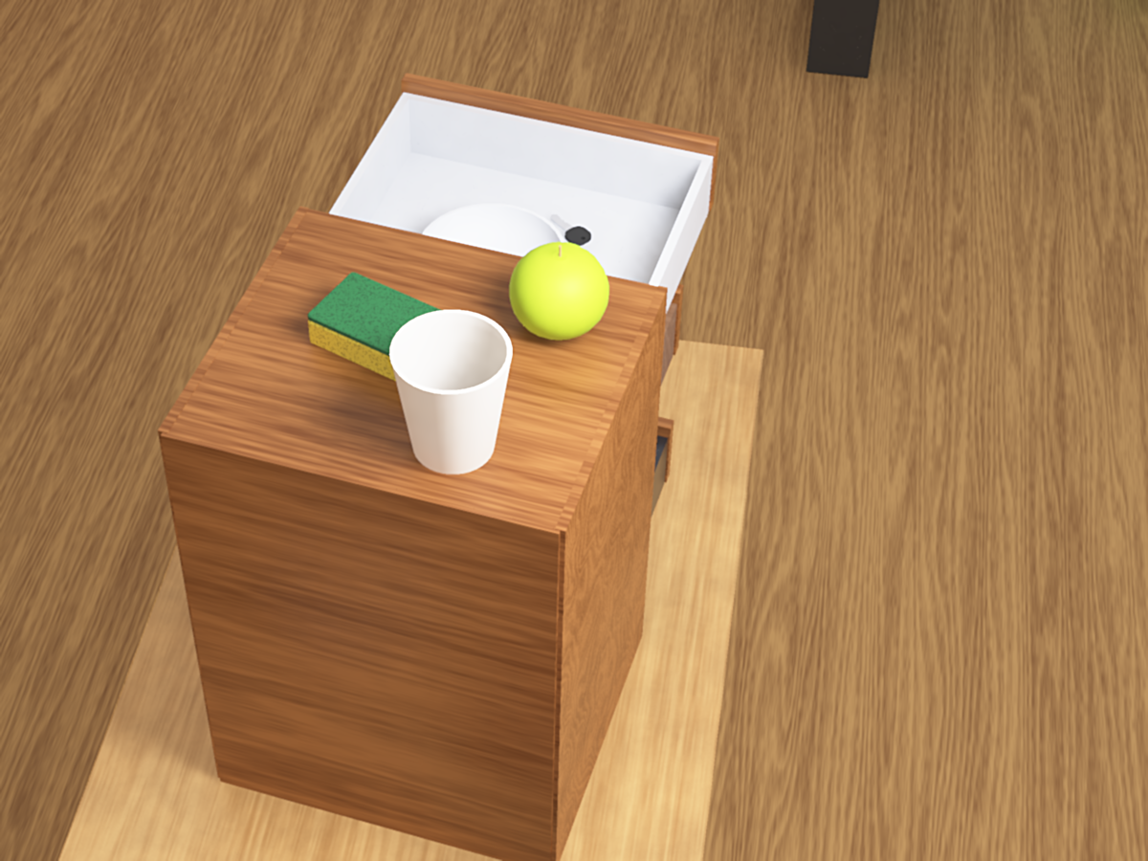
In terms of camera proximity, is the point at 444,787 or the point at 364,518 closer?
the point at 364,518

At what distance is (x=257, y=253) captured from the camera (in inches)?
140.90

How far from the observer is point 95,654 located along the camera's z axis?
2.962 metres

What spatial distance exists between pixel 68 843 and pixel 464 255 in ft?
2.113

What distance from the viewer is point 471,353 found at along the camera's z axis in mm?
1563

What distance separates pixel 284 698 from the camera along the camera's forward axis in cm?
178.5

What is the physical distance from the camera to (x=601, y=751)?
194.6 centimetres

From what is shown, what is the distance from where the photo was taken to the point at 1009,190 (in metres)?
3.744

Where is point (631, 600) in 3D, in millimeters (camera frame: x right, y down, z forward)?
(54, 157, 1922)

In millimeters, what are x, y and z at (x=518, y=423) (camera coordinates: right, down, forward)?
(-43, -6, 1602)

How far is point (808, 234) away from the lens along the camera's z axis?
3646mm

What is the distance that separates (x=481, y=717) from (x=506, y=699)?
40 millimetres

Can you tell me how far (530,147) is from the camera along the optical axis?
192.5cm

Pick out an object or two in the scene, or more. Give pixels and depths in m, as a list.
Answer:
- sponge [364, 321]: 1.633 m

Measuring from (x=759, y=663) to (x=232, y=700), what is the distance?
4.265ft

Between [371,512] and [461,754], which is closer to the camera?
[371,512]

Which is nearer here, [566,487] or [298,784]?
[566,487]

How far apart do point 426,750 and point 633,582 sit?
0.860ft
